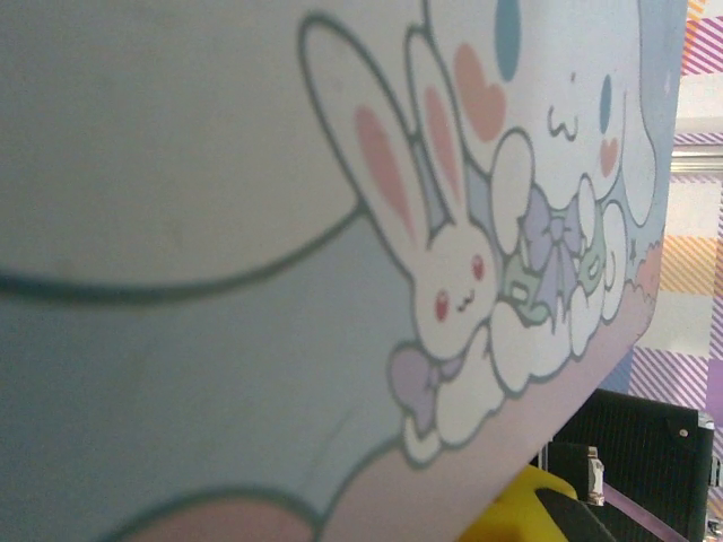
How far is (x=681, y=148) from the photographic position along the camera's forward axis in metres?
0.67

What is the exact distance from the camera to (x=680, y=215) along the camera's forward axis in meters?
0.67

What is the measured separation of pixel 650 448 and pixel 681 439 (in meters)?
0.03

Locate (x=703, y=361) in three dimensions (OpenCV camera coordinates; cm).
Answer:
(47.9, 12.3, 60.4)

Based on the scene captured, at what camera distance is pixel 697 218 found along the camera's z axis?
2.174 feet

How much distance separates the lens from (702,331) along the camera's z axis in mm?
616

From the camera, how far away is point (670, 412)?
42.3 centimetres

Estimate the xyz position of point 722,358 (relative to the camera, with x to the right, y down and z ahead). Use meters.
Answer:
(0.499, 0.117, 0.596)

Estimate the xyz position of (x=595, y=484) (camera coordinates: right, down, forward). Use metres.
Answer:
(0.106, 0.094, 0.194)

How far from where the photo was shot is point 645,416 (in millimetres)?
431

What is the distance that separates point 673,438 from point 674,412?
24 millimetres

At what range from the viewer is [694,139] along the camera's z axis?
649 mm

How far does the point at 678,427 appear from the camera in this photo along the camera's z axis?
1.364 ft

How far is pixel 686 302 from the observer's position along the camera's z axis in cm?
63.5
